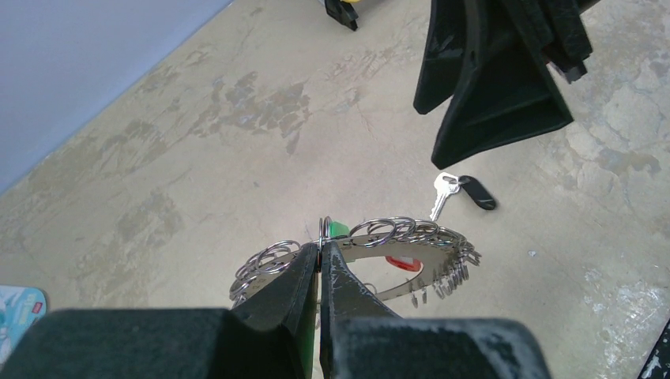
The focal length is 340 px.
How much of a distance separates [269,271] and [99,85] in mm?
575

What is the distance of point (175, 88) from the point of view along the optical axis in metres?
0.518

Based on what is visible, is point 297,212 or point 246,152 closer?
point 297,212

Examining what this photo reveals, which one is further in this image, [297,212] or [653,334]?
[297,212]

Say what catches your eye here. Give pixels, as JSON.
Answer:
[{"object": "keyring", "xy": [427, 261]}]

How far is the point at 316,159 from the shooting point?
0.391 meters

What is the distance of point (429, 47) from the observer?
0.235m

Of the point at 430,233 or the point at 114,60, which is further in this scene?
the point at 114,60

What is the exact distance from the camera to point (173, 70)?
1.775ft

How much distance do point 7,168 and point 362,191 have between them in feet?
1.810

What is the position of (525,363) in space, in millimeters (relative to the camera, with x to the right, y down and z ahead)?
(17, 15, 30)

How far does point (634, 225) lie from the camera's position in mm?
282

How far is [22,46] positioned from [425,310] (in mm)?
613

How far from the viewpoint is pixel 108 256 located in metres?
0.394

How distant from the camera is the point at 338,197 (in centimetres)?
36.1

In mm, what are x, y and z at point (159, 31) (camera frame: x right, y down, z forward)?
(-307, -274, 573)

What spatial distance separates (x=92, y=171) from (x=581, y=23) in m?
0.560

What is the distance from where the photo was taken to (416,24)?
0.458 metres
